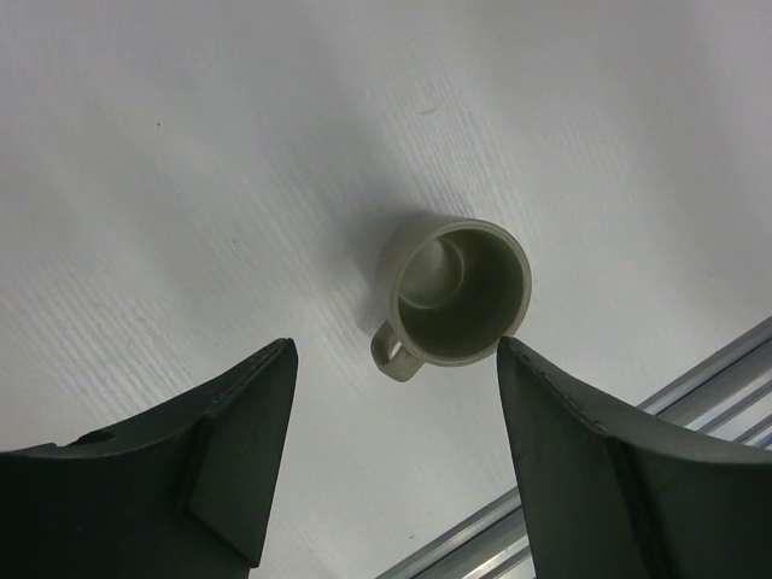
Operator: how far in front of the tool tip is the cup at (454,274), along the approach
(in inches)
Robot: Approximately 3.4 inches.
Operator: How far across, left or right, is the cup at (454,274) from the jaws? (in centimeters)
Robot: Right: 3.1 centimeters.
